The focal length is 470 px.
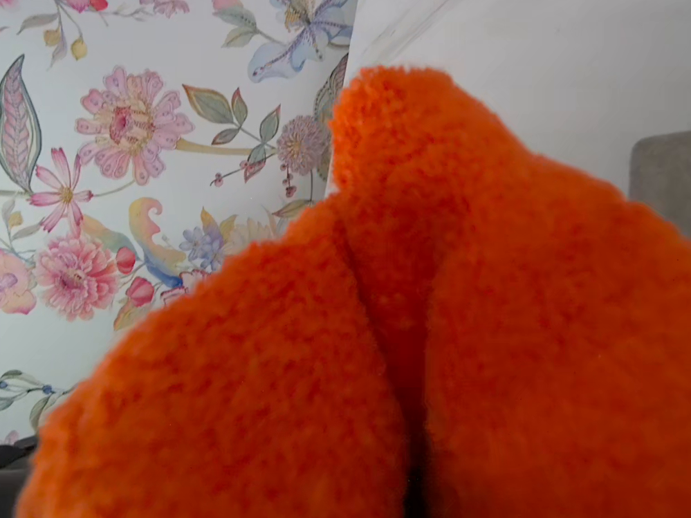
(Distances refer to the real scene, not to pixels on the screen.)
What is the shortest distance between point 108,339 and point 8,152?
0.288m

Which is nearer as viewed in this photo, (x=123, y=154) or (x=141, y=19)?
(x=141, y=19)

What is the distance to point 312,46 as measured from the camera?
70.4 centimetres

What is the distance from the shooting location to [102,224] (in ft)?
2.185

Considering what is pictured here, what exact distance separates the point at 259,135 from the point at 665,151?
1.919 feet

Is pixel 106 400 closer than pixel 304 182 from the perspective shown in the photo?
Yes

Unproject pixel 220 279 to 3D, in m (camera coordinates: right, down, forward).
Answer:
(-0.018, 0.002, 0.067)

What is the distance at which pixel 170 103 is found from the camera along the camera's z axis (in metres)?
0.649

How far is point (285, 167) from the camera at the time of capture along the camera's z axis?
0.751 m

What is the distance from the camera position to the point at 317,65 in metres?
0.716

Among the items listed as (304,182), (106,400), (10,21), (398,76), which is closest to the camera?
(106,400)

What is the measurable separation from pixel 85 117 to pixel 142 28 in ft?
0.455

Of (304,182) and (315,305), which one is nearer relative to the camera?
(315,305)

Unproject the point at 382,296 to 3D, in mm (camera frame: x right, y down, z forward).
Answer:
(6, 5, 73)

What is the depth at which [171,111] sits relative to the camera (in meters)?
0.654

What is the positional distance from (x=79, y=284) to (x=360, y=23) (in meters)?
0.539

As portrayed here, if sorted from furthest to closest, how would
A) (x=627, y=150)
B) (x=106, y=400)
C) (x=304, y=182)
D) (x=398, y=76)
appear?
1. (x=304, y=182)
2. (x=627, y=150)
3. (x=398, y=76)
4. (x=106, y=400)

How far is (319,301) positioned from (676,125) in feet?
0.921

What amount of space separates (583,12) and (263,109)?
0.498m

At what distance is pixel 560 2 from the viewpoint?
1.068 feet

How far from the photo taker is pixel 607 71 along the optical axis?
0.967ft

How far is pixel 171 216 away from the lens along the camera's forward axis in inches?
27.64

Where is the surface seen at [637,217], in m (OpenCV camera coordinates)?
(0.042, -0.006, 0.068)
